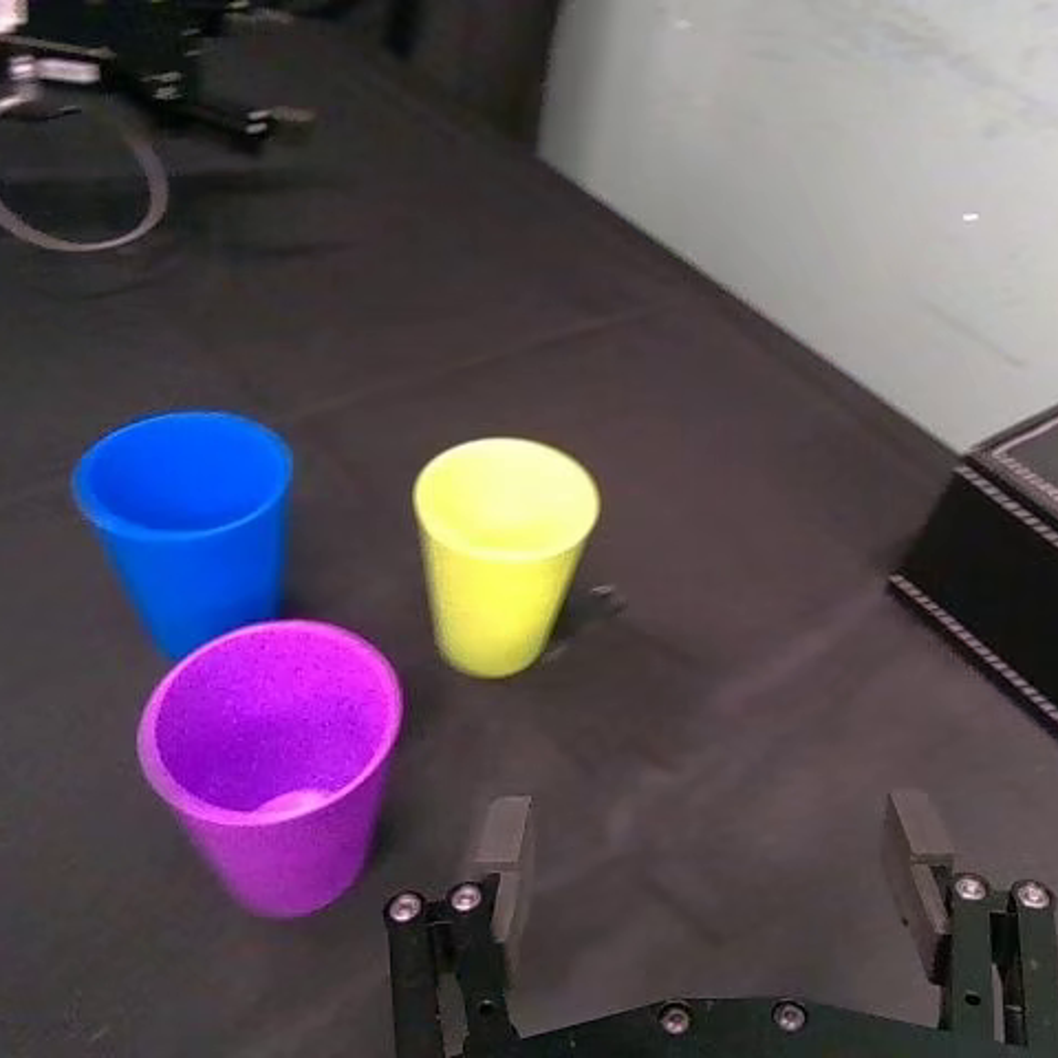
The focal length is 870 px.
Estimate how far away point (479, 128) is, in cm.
77.3
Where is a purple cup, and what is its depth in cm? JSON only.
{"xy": [265, 737], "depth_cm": 28.1}
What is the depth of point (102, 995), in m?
0.251
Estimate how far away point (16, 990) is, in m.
0.247
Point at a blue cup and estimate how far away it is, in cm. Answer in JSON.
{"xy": [184, 490], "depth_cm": 32.4}
